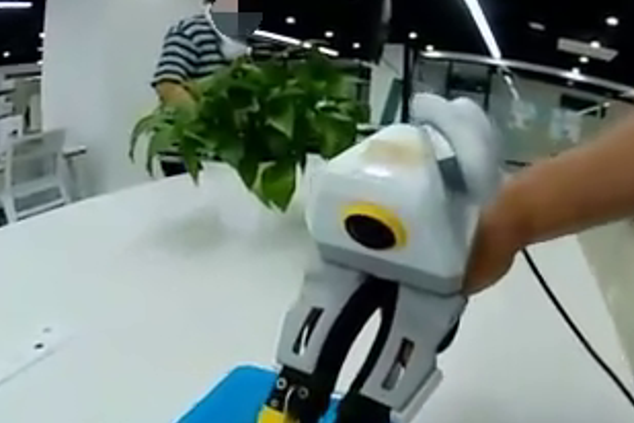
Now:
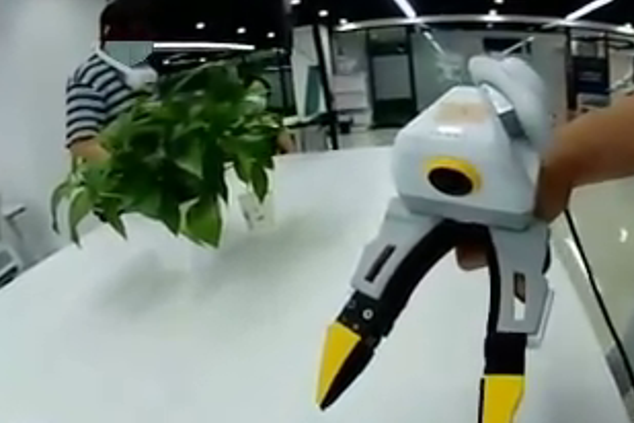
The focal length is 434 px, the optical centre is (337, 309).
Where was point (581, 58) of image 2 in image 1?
out of view
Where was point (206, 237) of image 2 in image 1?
[276, 200]
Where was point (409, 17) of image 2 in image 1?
[493, 57]
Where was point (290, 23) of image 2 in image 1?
[383, 35]
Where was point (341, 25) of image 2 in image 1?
[427, 51]
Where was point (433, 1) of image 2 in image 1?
[520, 46]
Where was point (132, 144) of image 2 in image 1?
[228, 93]
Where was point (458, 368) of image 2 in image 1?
[498, 364]
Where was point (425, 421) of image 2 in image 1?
[461, 401]
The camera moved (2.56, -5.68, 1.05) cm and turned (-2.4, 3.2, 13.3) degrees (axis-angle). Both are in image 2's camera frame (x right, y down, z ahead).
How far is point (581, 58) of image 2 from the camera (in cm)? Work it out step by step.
Match in image 1: out of view, so can't triangulate
Depth by eye ≈ 445.9 cm
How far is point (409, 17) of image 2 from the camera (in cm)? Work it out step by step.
Match in image 1: (493, 57)
Lens distortion: too large to triangulate
Depth by eye ≈ 503.9 cm
